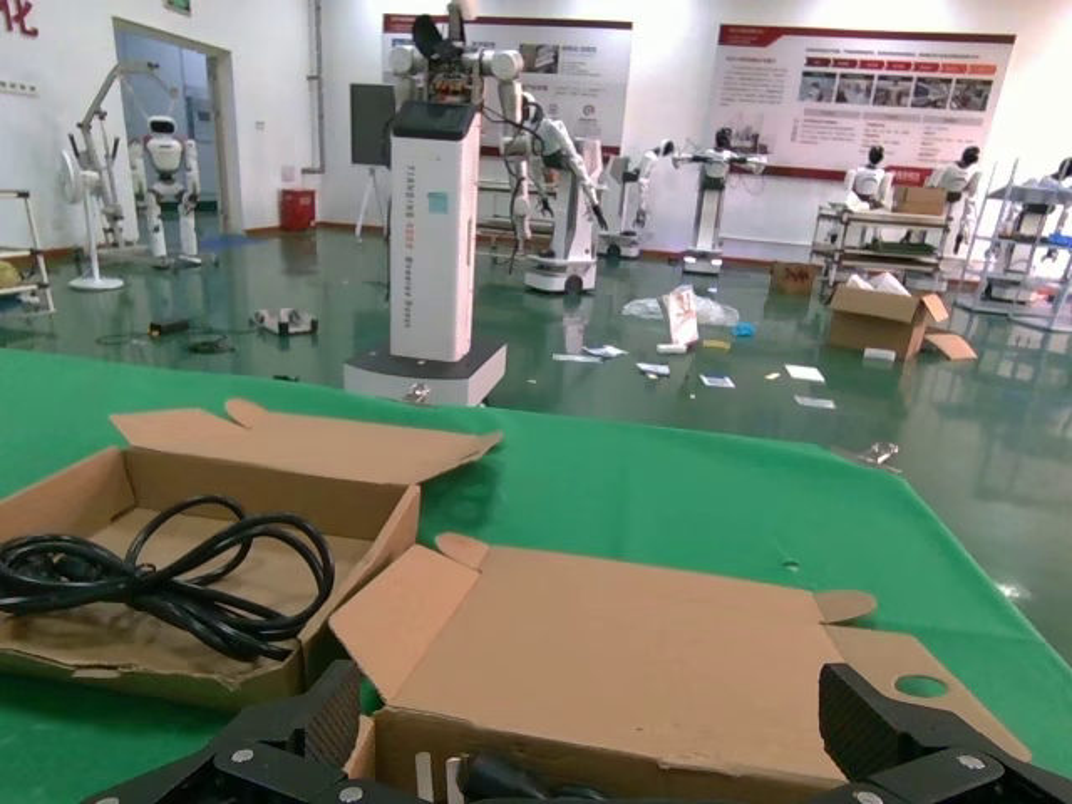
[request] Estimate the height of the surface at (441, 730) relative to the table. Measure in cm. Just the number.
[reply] 5.1
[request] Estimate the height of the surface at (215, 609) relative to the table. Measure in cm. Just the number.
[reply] 2.4
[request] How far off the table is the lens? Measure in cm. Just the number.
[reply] 28.1
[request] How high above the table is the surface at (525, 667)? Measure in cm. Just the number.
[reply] 3.8
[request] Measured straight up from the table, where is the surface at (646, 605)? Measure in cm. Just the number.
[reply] 1.7
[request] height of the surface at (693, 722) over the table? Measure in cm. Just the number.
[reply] 4.1
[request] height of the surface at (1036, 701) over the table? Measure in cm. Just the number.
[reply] 0.0
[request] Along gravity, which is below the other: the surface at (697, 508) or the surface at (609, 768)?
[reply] surface at (697, 508)
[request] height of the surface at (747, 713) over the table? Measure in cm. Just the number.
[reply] 3.8
